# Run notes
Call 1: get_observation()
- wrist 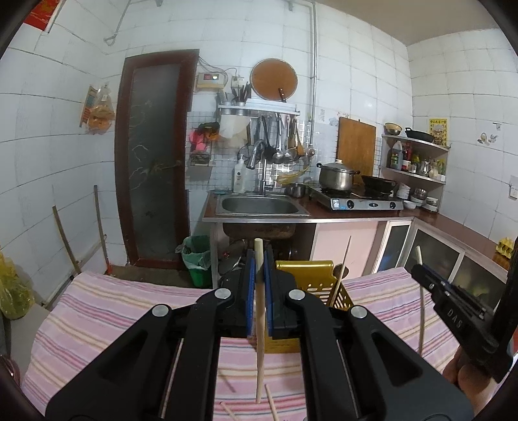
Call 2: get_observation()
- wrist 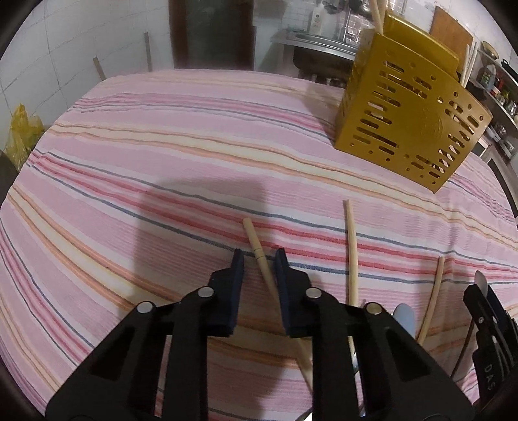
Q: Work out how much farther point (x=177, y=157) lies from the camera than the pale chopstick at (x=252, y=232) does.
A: It's 0.03m farther away.
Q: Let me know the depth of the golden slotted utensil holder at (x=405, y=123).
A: The depth is 0.14m.
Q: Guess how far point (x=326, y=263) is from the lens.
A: About 0.12m from the camera.
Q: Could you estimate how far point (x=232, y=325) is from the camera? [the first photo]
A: 0.06m from the camera.
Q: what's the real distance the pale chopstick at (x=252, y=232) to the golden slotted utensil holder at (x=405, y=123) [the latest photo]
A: It comes to 0.17m.
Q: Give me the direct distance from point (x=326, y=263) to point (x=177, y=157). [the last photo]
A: roughly 0.15m
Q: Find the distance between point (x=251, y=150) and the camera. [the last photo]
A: Depth: 0.17m.
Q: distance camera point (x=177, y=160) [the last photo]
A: Close to 0.16m.
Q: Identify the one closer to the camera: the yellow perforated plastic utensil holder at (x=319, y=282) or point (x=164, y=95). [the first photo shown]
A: Going with the yellow perforated plastic utensil holder at (x=319, y=282).
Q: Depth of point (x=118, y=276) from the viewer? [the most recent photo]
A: It's 0.10m away.
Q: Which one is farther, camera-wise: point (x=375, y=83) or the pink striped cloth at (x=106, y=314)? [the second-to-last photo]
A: Point (x=375, y=83) is deeper.
